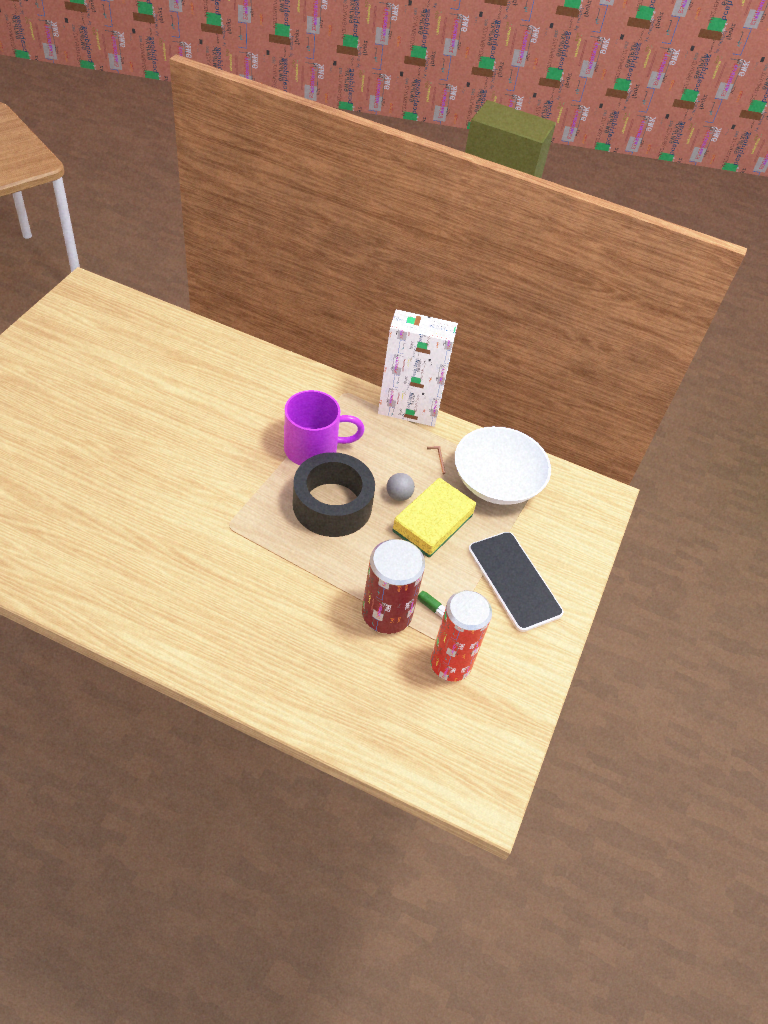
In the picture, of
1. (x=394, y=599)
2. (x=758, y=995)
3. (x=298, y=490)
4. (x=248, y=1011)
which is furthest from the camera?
(x=758, y=995)

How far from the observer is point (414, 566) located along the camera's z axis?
106.1 centimetres

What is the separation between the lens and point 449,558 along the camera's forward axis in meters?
1.22

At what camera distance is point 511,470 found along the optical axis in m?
1.33

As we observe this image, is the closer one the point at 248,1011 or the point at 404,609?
the point at 404,609

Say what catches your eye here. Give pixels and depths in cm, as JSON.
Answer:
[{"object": "can", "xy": [392, 585], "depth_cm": 104.9}, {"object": "sponge", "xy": [434, 517], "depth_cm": 122.6}]

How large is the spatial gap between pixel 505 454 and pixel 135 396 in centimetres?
55.9

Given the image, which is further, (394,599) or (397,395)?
(397,395)

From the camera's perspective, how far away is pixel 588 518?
1295 millimetres

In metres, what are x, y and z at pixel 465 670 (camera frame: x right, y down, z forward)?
(0.099, 0.192, 1.091)

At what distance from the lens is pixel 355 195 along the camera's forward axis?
1.58m

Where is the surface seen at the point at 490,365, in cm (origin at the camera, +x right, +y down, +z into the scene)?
(20.4, -28.1, 172.9)

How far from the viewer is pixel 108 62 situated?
12.080ft

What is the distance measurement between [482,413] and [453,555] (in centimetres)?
66.2

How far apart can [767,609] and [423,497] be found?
60.14 inches

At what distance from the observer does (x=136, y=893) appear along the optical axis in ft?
5.92

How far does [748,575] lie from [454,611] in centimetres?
170.9

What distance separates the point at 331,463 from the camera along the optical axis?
1.25 meters
